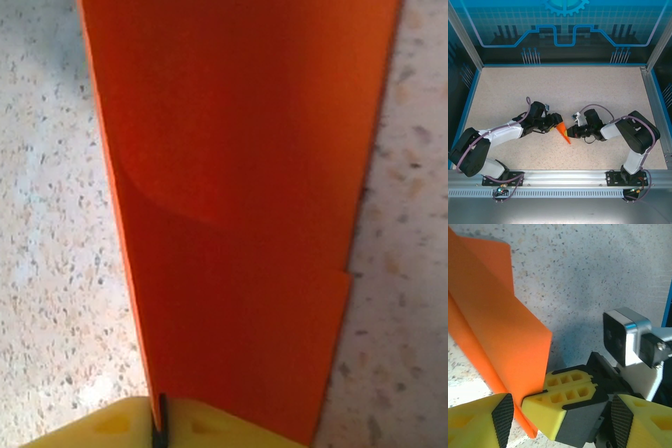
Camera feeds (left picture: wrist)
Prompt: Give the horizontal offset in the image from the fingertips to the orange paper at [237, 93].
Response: right 0.015 m

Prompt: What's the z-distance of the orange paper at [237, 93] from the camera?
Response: approximately 0.107 m

